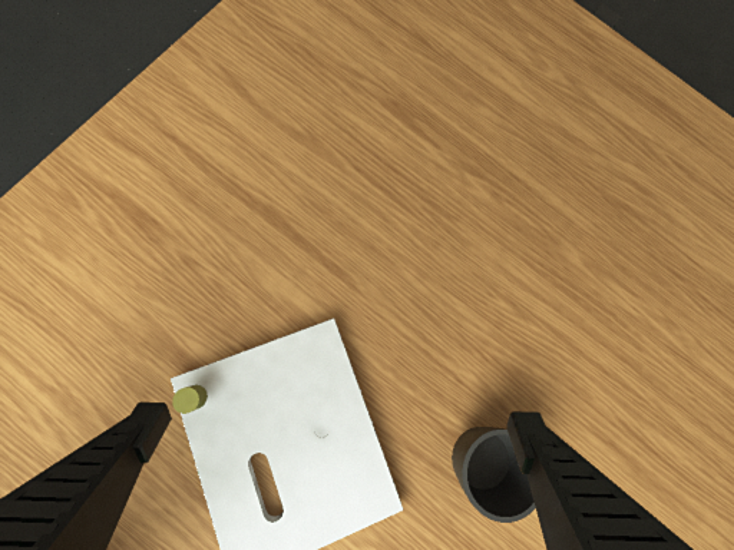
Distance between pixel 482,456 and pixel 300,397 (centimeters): 22.0
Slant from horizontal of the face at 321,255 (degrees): 0
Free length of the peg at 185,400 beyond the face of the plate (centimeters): 2.9
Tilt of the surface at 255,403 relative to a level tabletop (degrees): 0
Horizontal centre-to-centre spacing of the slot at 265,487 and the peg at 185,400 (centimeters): 12.2
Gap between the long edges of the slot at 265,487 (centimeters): 2.1
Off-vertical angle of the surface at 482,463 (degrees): 90
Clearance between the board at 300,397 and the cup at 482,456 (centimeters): 6.6
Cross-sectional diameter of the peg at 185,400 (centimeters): 2.6
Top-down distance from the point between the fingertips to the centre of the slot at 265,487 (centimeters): 14.0
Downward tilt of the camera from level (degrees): 78
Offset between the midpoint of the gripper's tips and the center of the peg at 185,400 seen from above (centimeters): 14.9
